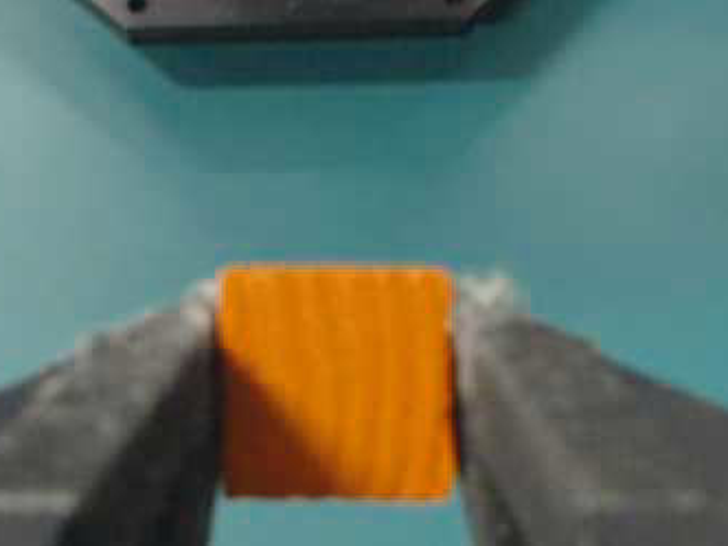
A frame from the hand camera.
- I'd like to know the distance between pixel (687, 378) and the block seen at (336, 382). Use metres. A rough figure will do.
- 0.18 m
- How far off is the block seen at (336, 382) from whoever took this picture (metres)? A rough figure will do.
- 0.14 m
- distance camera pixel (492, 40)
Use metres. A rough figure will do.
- 0.35 m
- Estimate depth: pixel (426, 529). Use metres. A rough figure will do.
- 0.29 m
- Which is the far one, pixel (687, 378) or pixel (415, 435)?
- pixel (687, 378)
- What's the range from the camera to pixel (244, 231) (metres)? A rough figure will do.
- 0.32 m
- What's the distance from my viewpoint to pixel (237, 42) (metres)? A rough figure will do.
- 0.34 m
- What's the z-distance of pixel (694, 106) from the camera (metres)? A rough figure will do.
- 0.34 m
